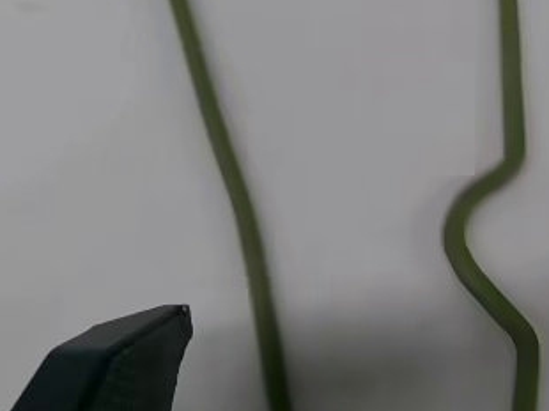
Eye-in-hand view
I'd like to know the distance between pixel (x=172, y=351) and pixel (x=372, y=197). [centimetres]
6 centimetres
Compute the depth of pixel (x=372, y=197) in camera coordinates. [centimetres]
14 centimetres
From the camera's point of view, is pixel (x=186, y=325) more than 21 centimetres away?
No
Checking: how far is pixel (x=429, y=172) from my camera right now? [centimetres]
15 centimetres
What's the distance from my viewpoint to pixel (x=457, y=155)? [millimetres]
148 millimetres
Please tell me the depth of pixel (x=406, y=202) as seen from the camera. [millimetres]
142 millimetres
